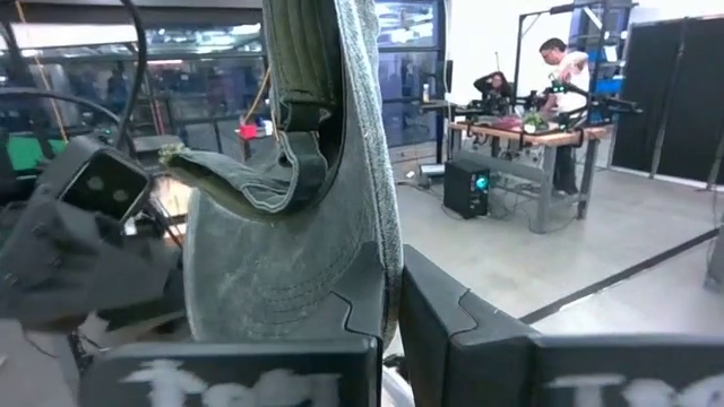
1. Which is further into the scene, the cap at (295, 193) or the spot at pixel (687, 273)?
It would be the spot at pixel (687, 273).
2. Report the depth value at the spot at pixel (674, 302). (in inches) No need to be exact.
About 85 in.
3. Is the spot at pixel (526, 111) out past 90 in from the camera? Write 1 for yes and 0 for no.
1
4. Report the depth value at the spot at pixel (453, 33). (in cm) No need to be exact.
I'd say 430 cm.
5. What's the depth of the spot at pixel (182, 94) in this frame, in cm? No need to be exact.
Looks like 417 cm.
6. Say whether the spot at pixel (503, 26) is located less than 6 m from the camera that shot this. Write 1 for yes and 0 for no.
1
